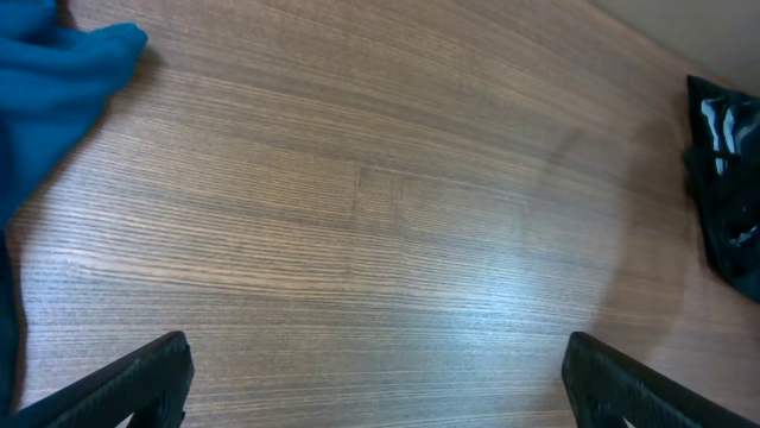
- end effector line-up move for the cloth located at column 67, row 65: left 0.16 meters, up 0.06 meters
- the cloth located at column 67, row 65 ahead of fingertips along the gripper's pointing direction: 0.14 meters
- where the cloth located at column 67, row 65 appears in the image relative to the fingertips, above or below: above
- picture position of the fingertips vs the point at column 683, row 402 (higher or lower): higher
